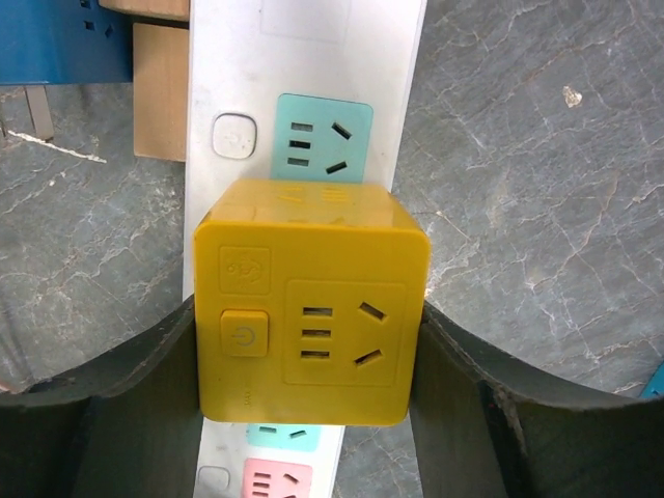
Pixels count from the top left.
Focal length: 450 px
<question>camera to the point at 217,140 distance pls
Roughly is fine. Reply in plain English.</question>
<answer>157 mm.</answer>
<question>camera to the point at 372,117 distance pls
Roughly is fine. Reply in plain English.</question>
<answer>157 mm.</answer>
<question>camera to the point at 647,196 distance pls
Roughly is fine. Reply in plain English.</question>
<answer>205 mm.</answer>
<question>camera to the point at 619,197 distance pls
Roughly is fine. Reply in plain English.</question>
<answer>205 mm.</answer>
